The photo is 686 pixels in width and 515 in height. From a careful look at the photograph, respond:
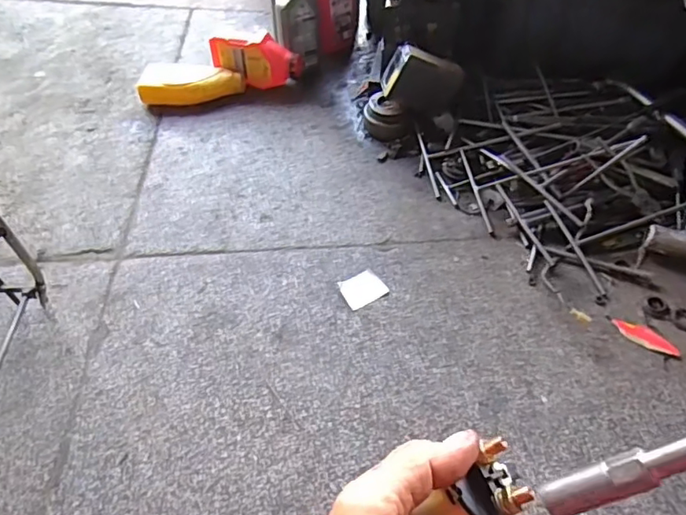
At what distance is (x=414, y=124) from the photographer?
120.5 cm

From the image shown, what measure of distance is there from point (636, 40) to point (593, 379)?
0.768 m

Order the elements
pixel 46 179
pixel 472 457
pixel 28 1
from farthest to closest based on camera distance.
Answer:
pixel 28 1 > pixel 46 179 > pixel 472 457

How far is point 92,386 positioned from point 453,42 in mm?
952

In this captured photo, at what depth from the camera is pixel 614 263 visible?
0.961 meters

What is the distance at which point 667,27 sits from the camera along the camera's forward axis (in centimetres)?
113.6

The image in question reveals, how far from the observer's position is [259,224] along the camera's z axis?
3.354 feet

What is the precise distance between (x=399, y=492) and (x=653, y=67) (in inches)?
49.32

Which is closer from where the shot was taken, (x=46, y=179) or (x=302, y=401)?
(x=302, y=401)

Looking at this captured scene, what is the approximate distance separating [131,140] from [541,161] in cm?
87.0

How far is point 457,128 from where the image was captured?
114.6cm

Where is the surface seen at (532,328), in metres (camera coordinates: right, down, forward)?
(0.301, 0.113, 0.875)

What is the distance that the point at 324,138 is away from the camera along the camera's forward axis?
1.205 m

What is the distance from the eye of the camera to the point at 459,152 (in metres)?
1.113

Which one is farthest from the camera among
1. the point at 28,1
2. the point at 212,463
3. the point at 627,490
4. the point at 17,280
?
the point at 28,1

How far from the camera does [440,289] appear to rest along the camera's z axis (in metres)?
0.924

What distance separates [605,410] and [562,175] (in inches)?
17.91

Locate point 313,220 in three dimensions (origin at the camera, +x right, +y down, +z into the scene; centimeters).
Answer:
(-5.7, -7.1, 103.0)

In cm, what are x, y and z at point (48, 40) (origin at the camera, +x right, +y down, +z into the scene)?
(-85.7, -63.0, 154.7)

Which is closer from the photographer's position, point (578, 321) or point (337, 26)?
point (578, 321)

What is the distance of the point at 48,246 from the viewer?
98.1cm

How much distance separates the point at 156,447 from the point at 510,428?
0.489 meters
